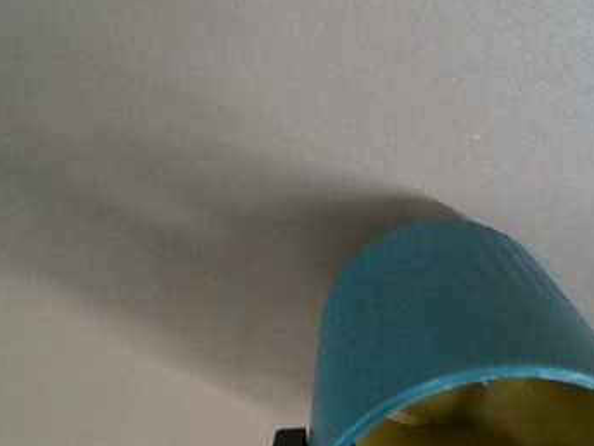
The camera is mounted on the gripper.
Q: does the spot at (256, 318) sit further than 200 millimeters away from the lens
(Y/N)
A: Y.
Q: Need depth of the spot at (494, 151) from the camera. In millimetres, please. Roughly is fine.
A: Approximately 216 millimeters.
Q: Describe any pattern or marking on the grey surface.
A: The surface is mostly plain, with a tiny orange-tan speck on it.
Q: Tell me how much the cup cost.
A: Can't tell from the photo.
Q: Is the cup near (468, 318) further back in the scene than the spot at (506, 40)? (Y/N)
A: N.
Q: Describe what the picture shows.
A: A teal cup with a yellowish inside sits at the lower right against a plain grey surface, casting a soft shadow to the left.
